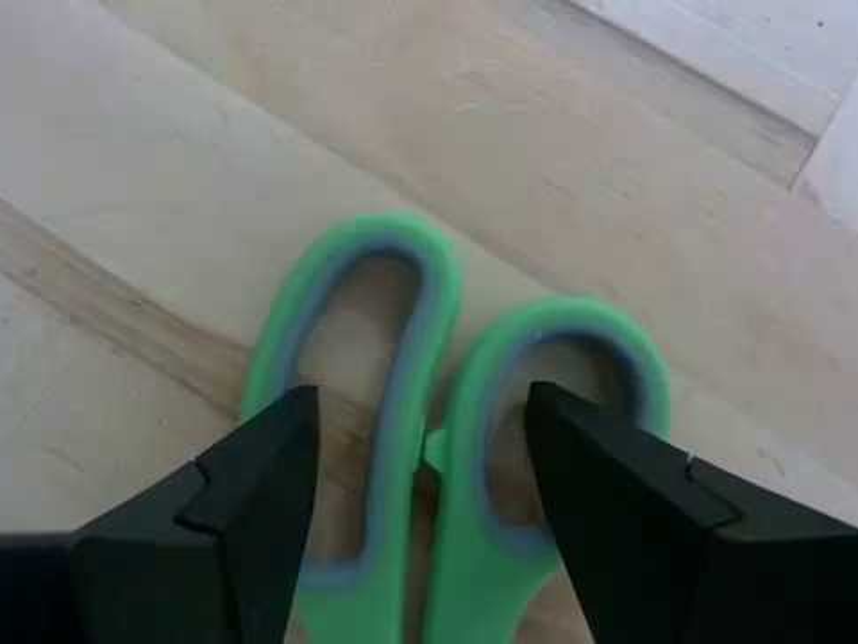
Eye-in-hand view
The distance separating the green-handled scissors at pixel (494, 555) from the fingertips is 2.6 cm.
